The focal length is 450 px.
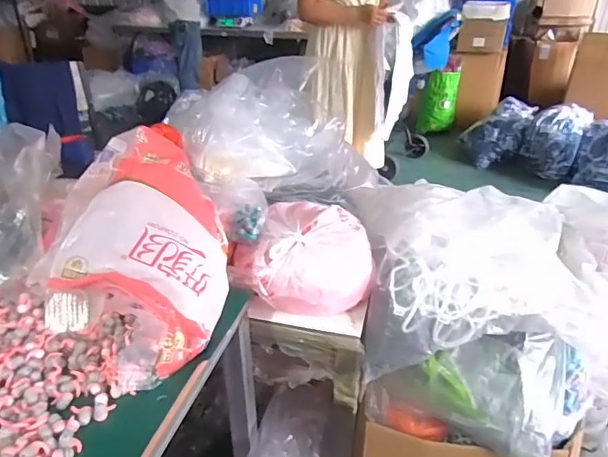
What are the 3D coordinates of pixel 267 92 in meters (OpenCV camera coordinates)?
(-0.084, -0.309, 1.019)

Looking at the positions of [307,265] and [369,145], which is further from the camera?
[369,145]

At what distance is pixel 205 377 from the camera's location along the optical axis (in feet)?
1.989

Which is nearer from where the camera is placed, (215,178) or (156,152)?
(156,152)

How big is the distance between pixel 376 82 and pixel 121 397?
69.82 inches

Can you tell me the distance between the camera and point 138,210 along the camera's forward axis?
58.1cm

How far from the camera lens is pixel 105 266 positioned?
0.552 m

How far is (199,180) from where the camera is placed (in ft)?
2.609

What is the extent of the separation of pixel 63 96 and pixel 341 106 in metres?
1.157

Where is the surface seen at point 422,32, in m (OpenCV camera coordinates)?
(0.668, -1.108, 2.523)

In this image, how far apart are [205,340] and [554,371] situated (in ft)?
2.067

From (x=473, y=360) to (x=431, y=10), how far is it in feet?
7.684

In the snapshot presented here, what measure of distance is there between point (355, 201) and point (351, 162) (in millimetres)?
103

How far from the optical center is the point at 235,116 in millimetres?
960

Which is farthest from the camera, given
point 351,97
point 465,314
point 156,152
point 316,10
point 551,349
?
point 351,97

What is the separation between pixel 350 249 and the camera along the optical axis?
0.758m

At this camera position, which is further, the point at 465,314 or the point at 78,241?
the point at 465,314

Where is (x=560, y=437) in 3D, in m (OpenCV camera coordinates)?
(0.451, 0.367, 0.787)

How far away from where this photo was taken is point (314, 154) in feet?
3.272

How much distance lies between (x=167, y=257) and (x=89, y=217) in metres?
0.117

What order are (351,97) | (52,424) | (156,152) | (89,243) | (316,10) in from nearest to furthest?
(52,424) < (89,243) < (156,152) < (316,10) < (351,97)

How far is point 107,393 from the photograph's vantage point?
0.525 metres

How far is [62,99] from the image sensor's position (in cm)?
176.8
